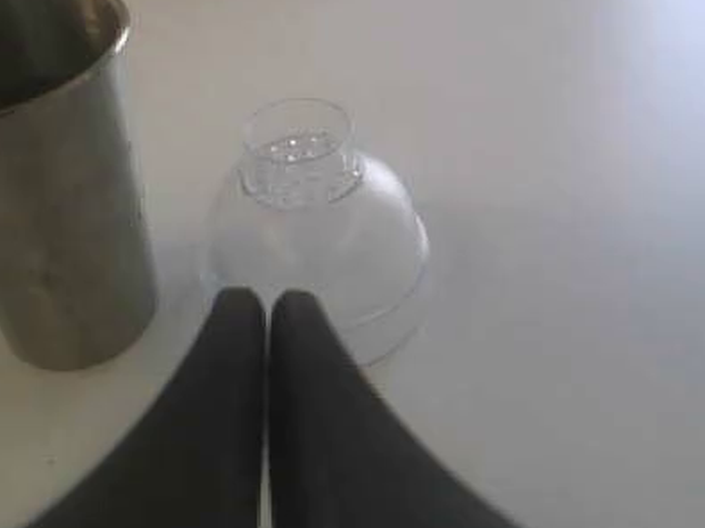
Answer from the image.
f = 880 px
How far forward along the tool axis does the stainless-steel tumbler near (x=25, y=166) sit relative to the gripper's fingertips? 14.4 centimeters in the pointing direction.
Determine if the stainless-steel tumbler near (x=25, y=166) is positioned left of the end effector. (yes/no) yes
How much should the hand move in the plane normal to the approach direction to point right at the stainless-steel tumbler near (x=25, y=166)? Go 6.8 centimeters to the left and 2.5 centimeters down.
